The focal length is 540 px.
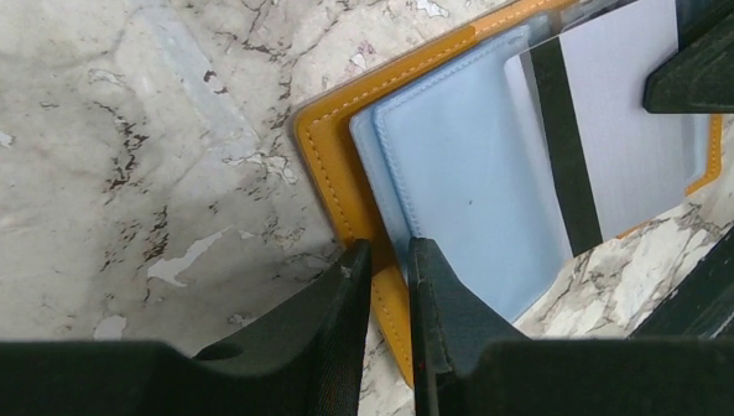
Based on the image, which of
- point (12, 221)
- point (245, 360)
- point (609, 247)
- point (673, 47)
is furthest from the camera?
point (609, 247)

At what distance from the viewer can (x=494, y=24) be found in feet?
0.48

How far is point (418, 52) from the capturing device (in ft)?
0.46

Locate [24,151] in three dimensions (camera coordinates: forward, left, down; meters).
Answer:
(0.108, 0.065, -0.011)

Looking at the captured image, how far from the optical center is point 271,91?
0.13m

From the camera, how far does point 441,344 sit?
7.7 centimetres

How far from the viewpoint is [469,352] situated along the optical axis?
0.07 meters

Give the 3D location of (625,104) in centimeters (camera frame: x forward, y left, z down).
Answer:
(16.6, -8.4, -3.3)

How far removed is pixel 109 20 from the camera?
0.11 metres

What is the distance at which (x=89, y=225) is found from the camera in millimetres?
119

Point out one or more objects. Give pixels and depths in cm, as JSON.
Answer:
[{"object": "credit card", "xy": [618, 114], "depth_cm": 16.7}, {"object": "open card holder", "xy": [332, 170], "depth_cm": 13.9}]

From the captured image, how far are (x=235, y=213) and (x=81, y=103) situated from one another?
41 millimetres

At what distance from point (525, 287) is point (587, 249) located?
2.9cm

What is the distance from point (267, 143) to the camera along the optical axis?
0.13 m

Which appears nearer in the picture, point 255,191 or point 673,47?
point 255,191

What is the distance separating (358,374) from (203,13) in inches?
3.28

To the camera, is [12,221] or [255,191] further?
[255,191]

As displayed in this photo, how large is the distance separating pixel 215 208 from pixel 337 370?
6.0cm
